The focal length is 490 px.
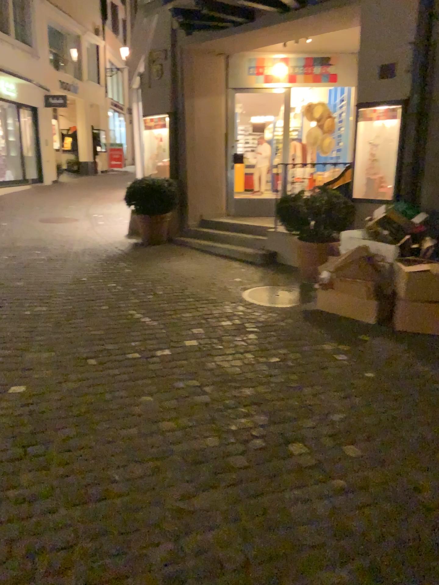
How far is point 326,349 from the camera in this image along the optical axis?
3.62 meters

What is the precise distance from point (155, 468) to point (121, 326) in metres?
1.87

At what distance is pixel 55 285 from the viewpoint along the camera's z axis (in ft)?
16.4

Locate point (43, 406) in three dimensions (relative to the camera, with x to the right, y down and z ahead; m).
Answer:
(-0.97, 0.67, 2.69)

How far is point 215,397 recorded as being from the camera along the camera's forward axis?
2867 millimetres

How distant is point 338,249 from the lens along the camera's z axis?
15.9 ft

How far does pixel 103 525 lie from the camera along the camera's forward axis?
185 cm

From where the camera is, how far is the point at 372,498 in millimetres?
2057

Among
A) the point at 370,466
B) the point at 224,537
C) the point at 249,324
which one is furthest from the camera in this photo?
the point at 249,324

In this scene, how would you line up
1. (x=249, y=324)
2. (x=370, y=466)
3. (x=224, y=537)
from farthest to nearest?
(x=249, y=324) > (x=370, y=466) > (x=224, y=537)

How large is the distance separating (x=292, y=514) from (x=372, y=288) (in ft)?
8.76

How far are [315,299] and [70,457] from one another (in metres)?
2.86

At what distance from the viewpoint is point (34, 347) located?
3494mm

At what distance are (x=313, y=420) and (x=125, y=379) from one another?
1181 mm

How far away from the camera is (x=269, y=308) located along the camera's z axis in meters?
4.52

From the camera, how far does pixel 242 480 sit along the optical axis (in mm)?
2139

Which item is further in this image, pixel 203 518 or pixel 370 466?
pixel 370 466

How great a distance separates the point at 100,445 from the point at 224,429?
625 millimetres

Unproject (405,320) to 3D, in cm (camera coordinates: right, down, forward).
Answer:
(154, 28, 403)

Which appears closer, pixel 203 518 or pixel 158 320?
pixel 203 518

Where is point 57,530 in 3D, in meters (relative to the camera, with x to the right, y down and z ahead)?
(-0.60, 0.92, 1.82)

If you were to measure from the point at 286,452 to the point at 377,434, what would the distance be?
0.54 meters
